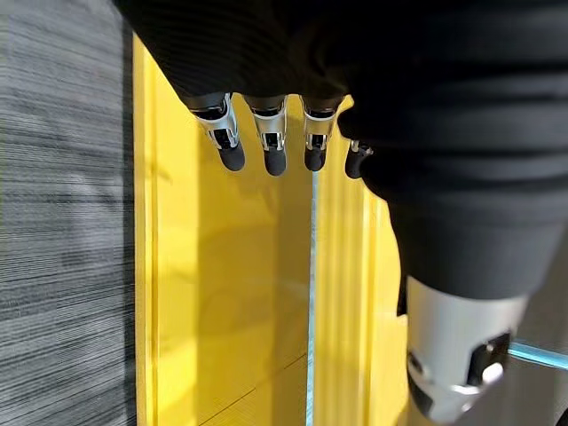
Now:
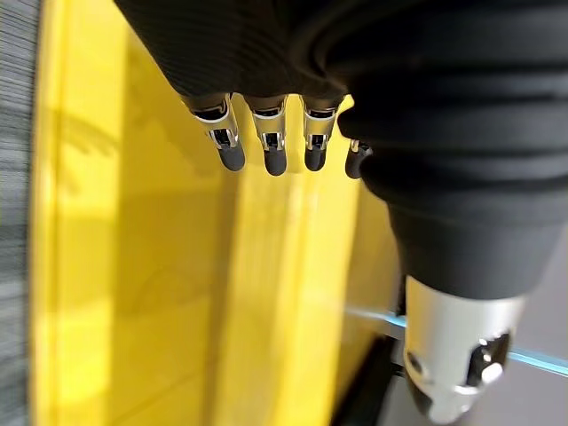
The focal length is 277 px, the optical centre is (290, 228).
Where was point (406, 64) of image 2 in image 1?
on the gripper
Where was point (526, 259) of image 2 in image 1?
on the gripper
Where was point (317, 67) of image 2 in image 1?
on the gripper
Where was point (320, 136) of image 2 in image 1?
on the gripper
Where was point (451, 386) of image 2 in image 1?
on the gripper
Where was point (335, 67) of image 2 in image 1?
on the gripper
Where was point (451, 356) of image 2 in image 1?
on the gripper
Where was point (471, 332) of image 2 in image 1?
on the gripper
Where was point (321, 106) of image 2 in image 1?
on the gripper
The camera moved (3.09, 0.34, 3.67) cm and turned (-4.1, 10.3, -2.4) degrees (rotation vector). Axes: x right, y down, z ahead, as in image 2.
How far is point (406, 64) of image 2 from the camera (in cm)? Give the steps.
Match in image 1: it moves with the camera, so can't triangulate
Depth by eye ≈ 4.6 cm
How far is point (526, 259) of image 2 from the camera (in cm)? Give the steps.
Match in image 1: it moves with the camera, so can't triangulate
Depth by eye ≈ 5.2 cm
